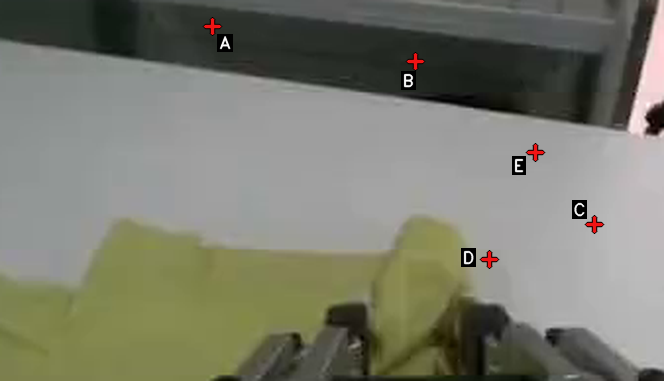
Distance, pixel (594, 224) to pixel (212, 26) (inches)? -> 43.7 in
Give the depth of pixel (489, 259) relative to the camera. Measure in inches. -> 10.0 in
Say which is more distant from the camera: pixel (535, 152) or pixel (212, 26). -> Pixel (212, 26)
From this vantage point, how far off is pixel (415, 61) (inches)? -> 46.2 in
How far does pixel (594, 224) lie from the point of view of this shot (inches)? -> 10.7 in
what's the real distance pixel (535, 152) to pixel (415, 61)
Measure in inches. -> 34.3 in
